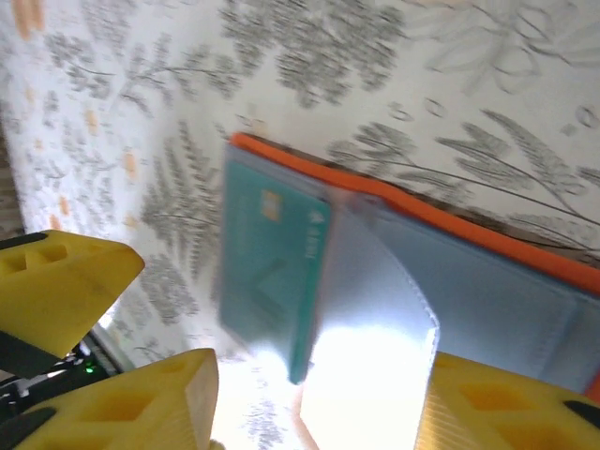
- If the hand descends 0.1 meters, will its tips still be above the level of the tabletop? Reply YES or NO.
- NO.
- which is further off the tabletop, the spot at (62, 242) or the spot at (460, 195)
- The spot at (62, 242).
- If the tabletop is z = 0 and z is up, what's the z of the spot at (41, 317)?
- Approx. 0.078 meters.
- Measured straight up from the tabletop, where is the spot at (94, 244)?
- Approx. 0.055 meters.
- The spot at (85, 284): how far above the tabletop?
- Approx. 0.062 meters.
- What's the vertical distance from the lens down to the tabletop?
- Approx. 0.104 meters.
